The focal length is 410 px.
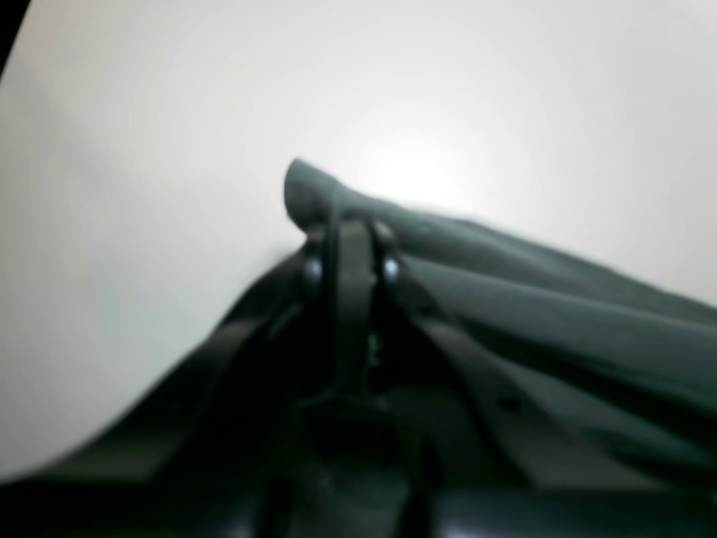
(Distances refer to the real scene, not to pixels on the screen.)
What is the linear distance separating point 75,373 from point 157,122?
14.7 centimetres

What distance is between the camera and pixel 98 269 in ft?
0.707

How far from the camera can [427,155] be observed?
22.9 centimetres

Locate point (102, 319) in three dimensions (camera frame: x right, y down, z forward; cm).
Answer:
(-13.6, 2.7, 20.9)

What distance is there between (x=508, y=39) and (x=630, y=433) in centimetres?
22.0

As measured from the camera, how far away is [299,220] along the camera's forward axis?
0.720 feet

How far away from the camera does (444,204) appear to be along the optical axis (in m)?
0.222

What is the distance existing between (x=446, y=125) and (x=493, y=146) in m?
0.029

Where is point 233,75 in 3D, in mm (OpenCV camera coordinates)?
(-75, -116, 241)

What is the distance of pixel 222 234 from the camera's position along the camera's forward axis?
0.720 feet

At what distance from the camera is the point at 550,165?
226 mm

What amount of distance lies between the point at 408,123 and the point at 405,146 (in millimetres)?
14

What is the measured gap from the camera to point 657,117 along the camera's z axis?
232mm

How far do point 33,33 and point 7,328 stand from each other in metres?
0.188

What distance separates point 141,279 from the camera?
0.214 m

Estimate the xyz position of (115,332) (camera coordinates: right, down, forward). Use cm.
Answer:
(-12.8, 3.3, 20.8)

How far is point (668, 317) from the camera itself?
0.200m

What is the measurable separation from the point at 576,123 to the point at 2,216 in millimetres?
330
